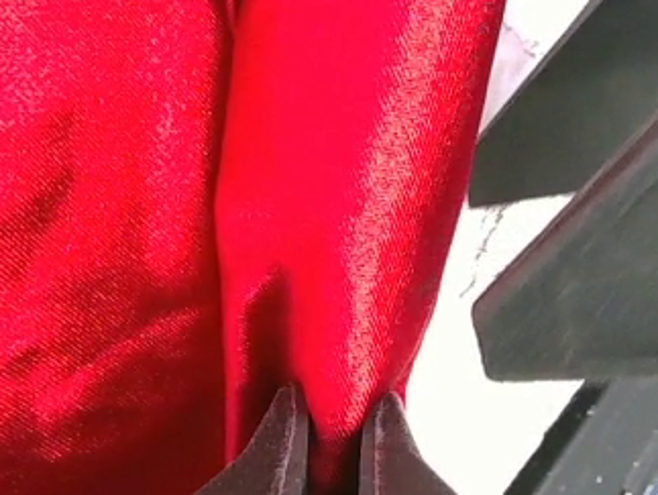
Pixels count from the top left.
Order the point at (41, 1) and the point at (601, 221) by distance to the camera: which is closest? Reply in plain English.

The point at (601, 221) is the nearer one.

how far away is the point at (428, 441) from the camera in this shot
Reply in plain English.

It's 19.4 cm away.

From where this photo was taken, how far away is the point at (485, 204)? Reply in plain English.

Maybe 18.0 cm.

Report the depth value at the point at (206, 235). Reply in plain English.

I'd estimate 13.9 cm.

